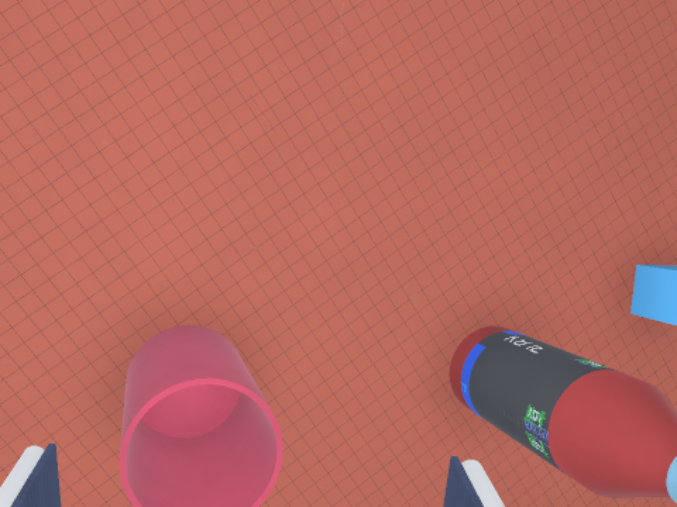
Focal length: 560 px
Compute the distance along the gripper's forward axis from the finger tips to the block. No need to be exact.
281 millimetres
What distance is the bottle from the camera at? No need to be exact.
286 millimetres
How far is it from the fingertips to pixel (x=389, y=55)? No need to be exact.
323 millimetres
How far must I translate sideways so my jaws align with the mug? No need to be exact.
42 millimetres to the left
